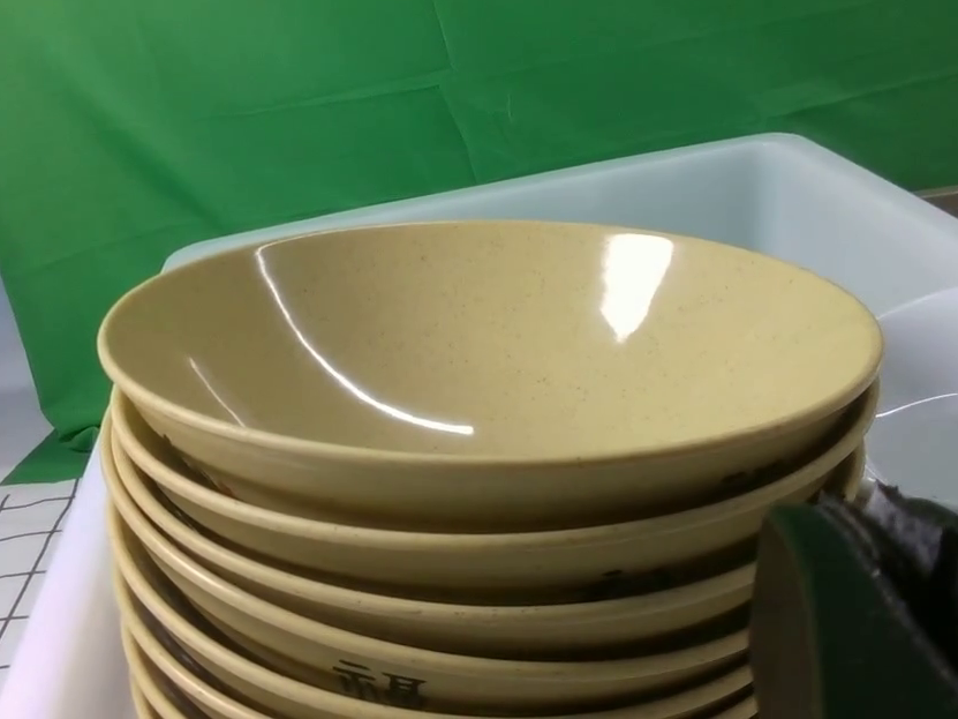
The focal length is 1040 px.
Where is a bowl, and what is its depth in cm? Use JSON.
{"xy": [477, 374], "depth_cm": 37.2}
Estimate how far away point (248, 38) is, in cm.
62.5
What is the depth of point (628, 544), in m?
0.21
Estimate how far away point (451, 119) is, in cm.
64.4
